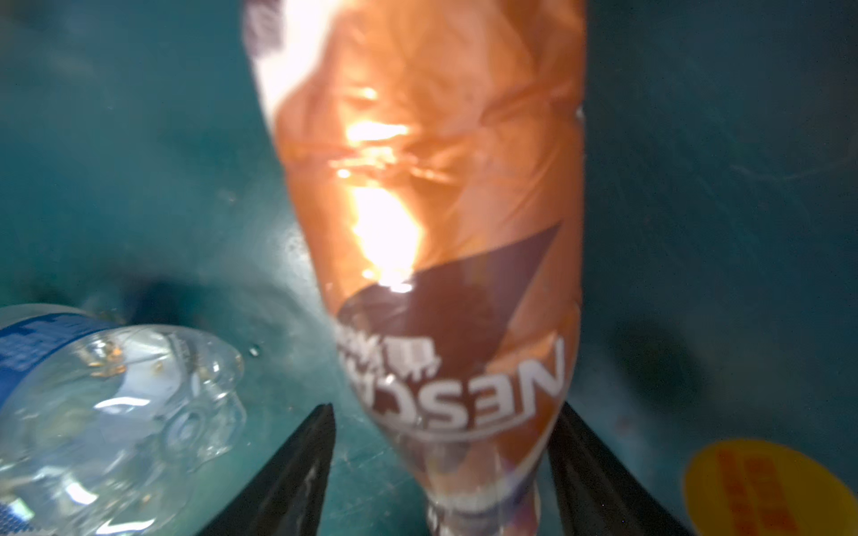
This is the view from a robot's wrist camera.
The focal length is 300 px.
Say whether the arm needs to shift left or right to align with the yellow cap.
Right
